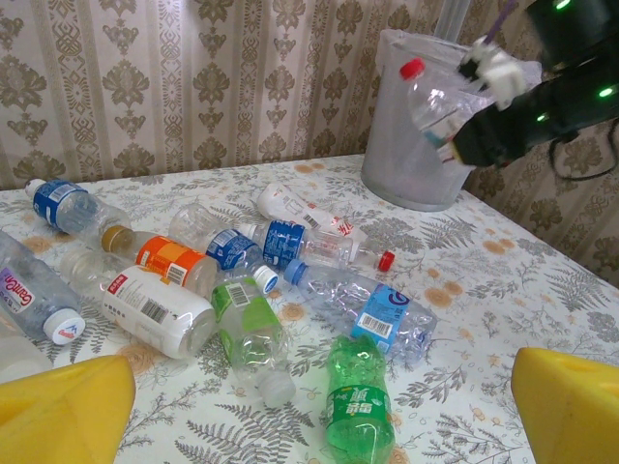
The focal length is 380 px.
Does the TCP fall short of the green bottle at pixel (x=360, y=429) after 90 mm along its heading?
Yes
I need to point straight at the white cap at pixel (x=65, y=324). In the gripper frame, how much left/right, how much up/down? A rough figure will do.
You'd move 246 mm left and 169 mm down.
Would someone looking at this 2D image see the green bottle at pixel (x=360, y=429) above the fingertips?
No.
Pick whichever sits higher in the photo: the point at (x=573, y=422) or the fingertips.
In the photo, the fingertips appear higher than the point at (x=573, y=422).
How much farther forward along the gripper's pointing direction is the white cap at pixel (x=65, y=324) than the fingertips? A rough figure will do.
Around 220 mm forward.
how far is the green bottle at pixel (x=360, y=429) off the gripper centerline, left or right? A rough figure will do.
Approximately 38 mm right.
